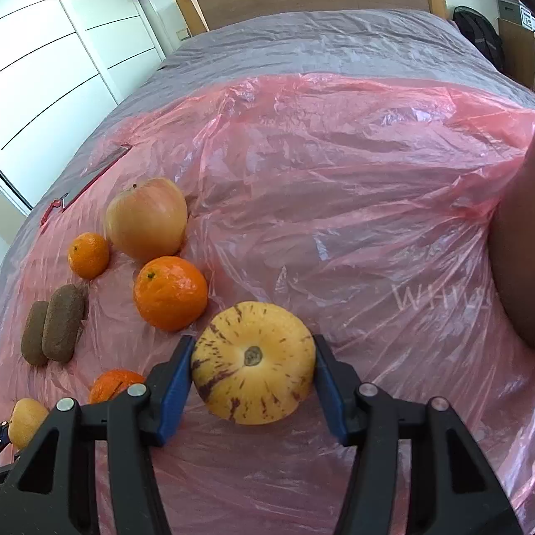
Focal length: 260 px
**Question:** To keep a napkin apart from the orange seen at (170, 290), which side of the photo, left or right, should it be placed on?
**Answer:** right

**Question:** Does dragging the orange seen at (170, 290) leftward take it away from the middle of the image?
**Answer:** yes

